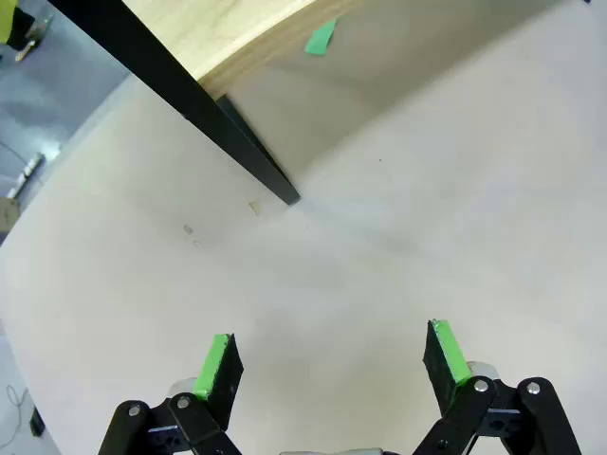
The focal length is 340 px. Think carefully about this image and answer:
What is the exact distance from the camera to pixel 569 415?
191 mm

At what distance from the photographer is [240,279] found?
0.834 feet

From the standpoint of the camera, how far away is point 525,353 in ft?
0.68

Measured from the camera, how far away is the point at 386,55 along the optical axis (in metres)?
0.26

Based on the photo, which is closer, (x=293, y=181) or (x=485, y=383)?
(x=485, y=383)

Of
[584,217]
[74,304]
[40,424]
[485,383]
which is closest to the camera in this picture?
[485,383]

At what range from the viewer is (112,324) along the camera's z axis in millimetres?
272

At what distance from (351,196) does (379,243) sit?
39mm

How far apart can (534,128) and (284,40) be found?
22.5cm

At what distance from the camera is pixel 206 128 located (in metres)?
0.12

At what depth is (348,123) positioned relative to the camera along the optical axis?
9.99 inches

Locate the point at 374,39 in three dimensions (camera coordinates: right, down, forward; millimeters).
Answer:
(57, -167, 260)

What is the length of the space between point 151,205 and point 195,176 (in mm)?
49

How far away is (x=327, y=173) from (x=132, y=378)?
0.24m

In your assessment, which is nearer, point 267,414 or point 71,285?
point 267,414

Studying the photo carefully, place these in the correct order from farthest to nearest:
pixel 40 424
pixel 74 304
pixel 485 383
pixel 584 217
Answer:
pixel 40 424, pixel 74 304, pixel 584 217, pixel 485 383

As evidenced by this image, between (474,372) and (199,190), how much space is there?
237mm

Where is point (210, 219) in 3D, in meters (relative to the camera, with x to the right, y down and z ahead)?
(-0.077, -0.011, 0.265)

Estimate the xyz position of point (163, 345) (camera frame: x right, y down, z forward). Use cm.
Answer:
(-12.0, 9.3, 26.0)

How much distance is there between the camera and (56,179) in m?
0.31

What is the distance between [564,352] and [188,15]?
31.0cm

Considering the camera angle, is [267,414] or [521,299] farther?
[267,414]

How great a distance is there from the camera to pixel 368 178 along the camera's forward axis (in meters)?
0.25
